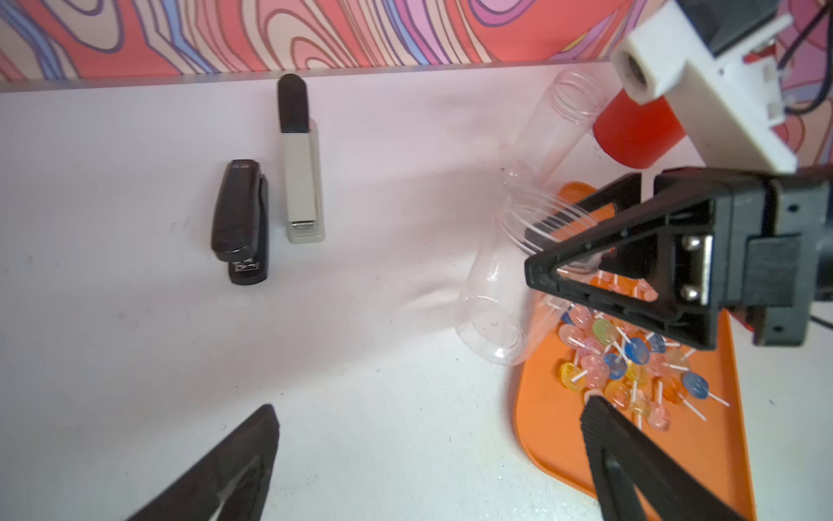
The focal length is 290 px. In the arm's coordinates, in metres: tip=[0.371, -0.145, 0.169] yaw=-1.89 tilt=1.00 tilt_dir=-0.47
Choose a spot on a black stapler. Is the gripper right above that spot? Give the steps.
Black stapler: pixel (241, 222)
Where the gripper would land: (373, 427)
Offset right in the picture ≈ -0.115 m
Offset up in the picture ≈ 0.128 m
Picture right, in the arm's axes = (cos(yaw), sin(yaw)) = (cos(-1.89), sin(-1.89)) = (-0.314, -0.949)
Picture up, in the arm's axes = (-sin(yaw), cos(yaw)) = (0.949, -0.314)
Move = offset right × picture right + offset up × picture up = -0.115 × (-0.314, -0.949) + 0.128 × (0.949, -0.314) = (0.158, 0.069) m
Target = tip + move = (0.371, -0.145) + (0.158, 0.069) = (0.529, -0.076) m
Distance to move = √(0.158² + 0.069²) = 0.172 m
Lined up (within 0.02 m)? 0.172 ≥ 0.02, so no
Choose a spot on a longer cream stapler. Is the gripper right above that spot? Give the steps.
Longer cream stapler: pixel (303, 179)
Where the gripper would land: (373, 427)
Offset right in the picture ≈ -0.079 m
Offset up in the picture ≈ 0.179 m
Picture right, in the arm's axes = (cos(yaw), sin(yaw)) = (cos(-1.89), sin(-1.89)) = (-0.314, -0.949)
Picture up, in the arm's axes = (-sin(yaw), cos(yaw)) = (0.949, -0.314)
Move = offset right × picture right + offset up × picture up = -0.079 × (-0.314, -0.949) + 0.179 × (0.949, -0.314) = (0.195, 0.019) m
Target = tip + move = (0.371, -0.145) + (0.195, 0.019) = (0.566, -0.126) m
Distance to move = √(0.195² + 0.019²) = 0.196 m
Lined up (within 0.02 m)? 0.196 ≥ 0.02, so no
